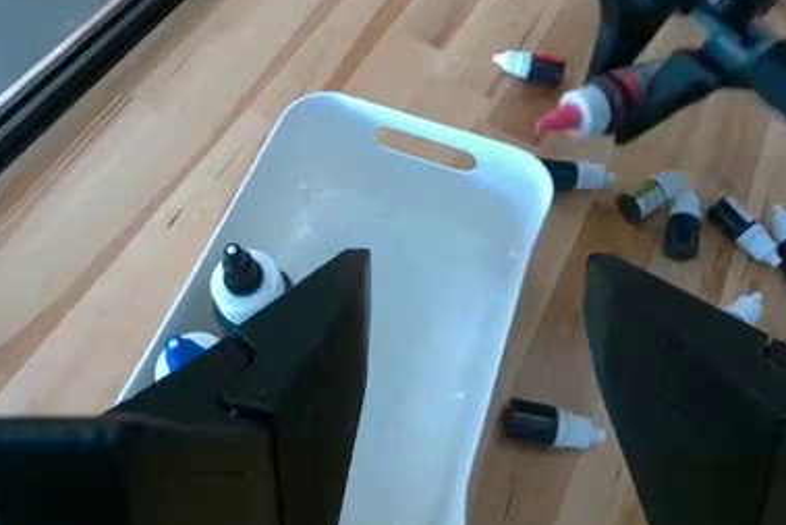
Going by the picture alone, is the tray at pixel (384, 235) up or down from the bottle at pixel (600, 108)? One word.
down

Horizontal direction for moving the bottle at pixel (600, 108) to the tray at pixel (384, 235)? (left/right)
left

